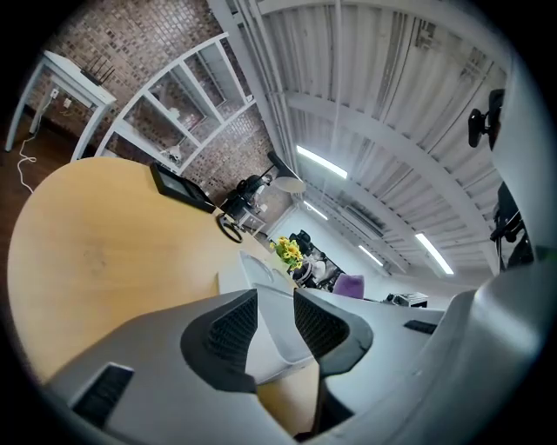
In this image, point (x=348, y=140) is behind point (x=254, y=340) by roughly 192 cm.
From where the picture was taken, point (x=189, y=110) is about 137 cm away.
Point (x=167, y=171) is at a depth of 50 cm.
The distance from point (x=312, y=267) to point (x=189, y=110) is 335 cm.
From where the picture was taken, point (x=290, y=162) is about 369 cm away.
